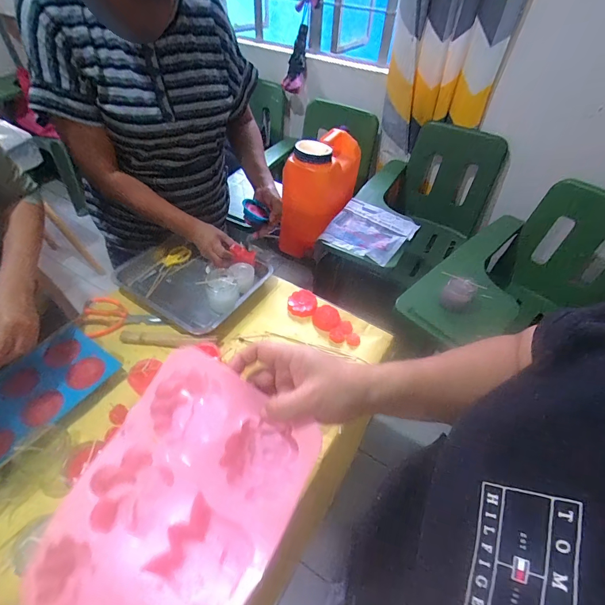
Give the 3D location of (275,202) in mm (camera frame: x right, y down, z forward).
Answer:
(-64, -240, 831)

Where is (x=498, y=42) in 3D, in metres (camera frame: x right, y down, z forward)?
(0.628, -0.832, 1.105)

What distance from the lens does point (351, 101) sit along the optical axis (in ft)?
4.353

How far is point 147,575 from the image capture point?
0.841 ft

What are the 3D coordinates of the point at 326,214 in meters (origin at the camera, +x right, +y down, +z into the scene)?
(0.084, -0.311, 1.218)

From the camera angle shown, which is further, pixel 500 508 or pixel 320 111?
pixel 320 111

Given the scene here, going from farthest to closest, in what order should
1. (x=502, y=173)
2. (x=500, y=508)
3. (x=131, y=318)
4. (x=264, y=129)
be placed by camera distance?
(x=264, y=129)
(x=502, y=173)
(x=131, y=318)
(x=500, y=508)

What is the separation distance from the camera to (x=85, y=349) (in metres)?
0.664

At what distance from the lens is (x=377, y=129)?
136.8 cm

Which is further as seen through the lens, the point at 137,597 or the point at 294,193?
the point at 294,193

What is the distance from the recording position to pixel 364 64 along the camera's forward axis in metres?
1.283

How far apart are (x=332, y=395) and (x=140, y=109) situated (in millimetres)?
655

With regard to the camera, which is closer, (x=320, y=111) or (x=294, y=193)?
(x=294, y=193)

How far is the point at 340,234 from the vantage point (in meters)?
1.072

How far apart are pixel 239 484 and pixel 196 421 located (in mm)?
70

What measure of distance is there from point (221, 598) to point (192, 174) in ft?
2.608

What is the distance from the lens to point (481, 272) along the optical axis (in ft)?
3.271

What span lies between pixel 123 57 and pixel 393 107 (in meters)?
1.007

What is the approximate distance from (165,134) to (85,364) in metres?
0.477

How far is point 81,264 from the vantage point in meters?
1.720

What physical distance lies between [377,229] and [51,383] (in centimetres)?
92.0

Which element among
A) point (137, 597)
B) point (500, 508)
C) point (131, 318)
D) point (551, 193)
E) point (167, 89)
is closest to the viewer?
point (500, 508)

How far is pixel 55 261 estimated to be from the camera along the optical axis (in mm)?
1723
